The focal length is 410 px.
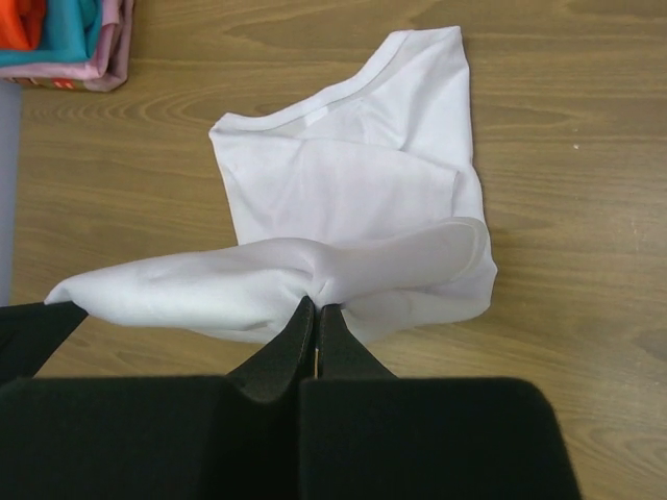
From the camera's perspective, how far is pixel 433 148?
0.306 m

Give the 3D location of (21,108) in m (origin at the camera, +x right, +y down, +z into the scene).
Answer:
(-0.435, -0.198, 0.558)

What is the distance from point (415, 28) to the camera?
31.5cm

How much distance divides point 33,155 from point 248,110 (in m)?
0.365

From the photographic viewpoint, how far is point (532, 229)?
0.931 feet

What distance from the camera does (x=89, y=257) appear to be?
1.649ft

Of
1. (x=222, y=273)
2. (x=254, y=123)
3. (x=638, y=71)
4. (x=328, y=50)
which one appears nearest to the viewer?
(x=222, y=273)

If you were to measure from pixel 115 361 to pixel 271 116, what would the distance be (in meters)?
0.349

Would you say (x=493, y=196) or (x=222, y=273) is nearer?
(x=222, y=273)

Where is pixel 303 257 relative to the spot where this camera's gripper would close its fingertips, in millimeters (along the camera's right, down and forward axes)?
(-7, -17, 16)

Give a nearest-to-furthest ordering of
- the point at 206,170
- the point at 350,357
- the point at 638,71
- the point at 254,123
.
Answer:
the point at 350,357 < the point at 638,71 < the point at 254,123 < the point at 206,170

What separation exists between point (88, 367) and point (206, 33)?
42.1 cm

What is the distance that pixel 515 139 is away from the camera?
0.286m

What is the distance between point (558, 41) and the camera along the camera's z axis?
0.272 metres

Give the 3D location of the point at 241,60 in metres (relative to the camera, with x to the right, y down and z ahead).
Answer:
(-0.091, -0.183, 0.389)

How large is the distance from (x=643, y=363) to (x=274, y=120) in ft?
1.092

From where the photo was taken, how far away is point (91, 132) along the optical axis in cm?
49.3

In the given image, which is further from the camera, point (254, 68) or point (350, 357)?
point (254, 68)

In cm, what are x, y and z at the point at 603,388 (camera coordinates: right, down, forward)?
(17.7, 9.0, 26.8)

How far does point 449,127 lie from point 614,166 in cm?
11.0

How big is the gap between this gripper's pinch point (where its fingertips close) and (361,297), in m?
0.023

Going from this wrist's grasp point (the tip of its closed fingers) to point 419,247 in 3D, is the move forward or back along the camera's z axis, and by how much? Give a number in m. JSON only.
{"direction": "forward", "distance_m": 0.070}

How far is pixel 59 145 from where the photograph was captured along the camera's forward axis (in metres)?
0.522

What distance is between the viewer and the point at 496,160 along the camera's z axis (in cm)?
29.2

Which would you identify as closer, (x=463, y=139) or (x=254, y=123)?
(x=463, y=139)

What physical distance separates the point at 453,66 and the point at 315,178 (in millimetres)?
135

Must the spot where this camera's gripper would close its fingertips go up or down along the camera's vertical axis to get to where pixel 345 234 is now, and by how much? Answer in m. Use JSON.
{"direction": "up", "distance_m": 0.034}
